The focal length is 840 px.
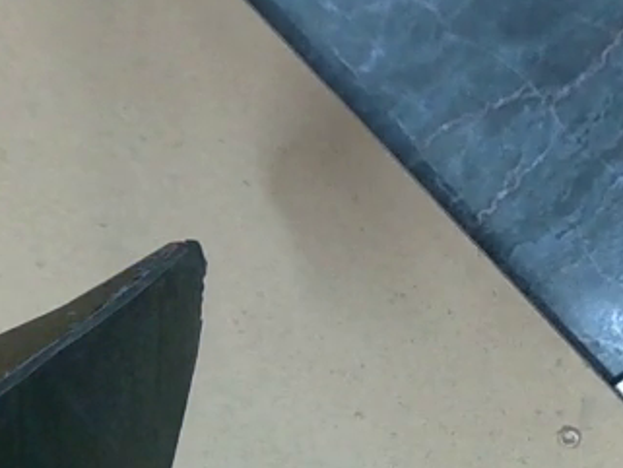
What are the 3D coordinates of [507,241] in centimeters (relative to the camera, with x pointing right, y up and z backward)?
(4.2, -0.2, -17.4)

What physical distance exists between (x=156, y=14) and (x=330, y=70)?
38 millimetres

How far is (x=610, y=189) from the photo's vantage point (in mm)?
165

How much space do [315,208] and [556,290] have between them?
0.177 ft

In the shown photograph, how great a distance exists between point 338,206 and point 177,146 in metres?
0.037

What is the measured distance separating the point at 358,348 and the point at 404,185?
0.039 metres

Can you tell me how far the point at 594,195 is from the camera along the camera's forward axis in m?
0.167

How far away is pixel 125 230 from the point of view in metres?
0.192

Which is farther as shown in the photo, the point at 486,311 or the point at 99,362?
the point at 486,311

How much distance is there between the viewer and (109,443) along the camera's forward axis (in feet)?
0.363

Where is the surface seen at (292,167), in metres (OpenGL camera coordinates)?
(-0.003, 0.014, -0.179)

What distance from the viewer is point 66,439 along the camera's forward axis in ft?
0.321

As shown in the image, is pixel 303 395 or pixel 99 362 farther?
pixel 303 395

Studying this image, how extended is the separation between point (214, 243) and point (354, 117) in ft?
0.139

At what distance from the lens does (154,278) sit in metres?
0.126

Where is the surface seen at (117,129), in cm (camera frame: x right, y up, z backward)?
(-4.0, 2.3, -18.4)

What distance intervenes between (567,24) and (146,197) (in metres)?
0.096

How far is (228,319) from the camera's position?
193 mm

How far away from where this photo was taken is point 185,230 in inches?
7.42

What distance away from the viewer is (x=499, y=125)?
0.166m

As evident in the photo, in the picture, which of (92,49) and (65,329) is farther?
(92,49)
